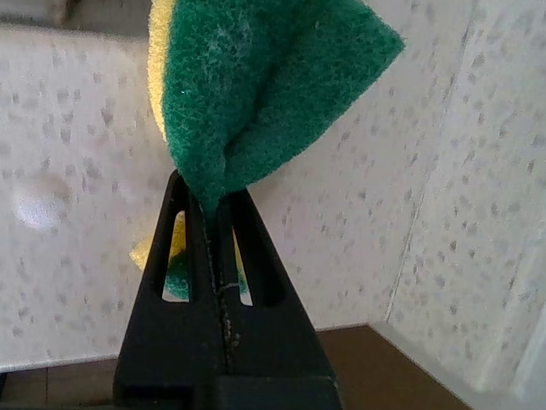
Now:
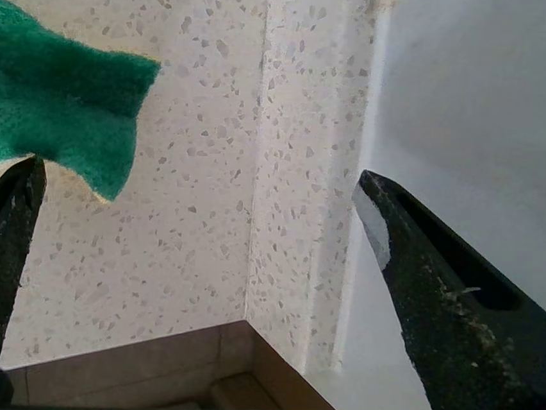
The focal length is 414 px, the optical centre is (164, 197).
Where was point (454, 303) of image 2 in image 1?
on the gripper
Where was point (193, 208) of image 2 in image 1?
[363, 194]
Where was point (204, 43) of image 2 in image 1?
[414, 8]
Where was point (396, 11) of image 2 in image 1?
out of view
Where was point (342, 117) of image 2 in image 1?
out of view
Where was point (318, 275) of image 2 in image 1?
[526, 283]
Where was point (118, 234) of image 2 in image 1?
[286, 214]
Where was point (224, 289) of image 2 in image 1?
[373, 286]
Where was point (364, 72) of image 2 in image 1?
out of view
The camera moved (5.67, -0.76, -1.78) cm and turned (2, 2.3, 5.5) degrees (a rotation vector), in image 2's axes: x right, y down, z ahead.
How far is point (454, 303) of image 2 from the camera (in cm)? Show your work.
In image 1: it moves with the camera, so can't triangulate
Depth ~ 8.0 cm
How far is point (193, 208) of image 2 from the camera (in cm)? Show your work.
In image 1: (363, 194)
Lens distortion: small
With the camera's turn undone = (363, 194) rotated by (-2, -2.3, -5.5) degrees = (342, 190)
Shift in x = 342 - 193 = 149 px
Pixels from centre = 342 - 164 = 178 px
Depth = (focal length * move right - pixels from centre * move ahead) / shift = (414 * 5.67 - 178 * (-1.78)) / 149 = (2347.38 - (-316.84)) / 149 = 2664.22 / 149 = 17.9 cm
